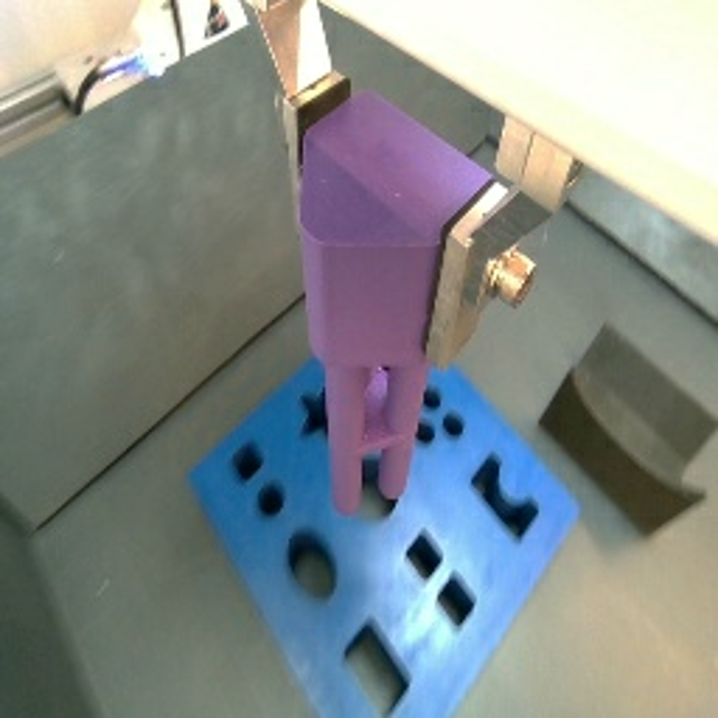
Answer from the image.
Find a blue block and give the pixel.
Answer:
[366, 607]
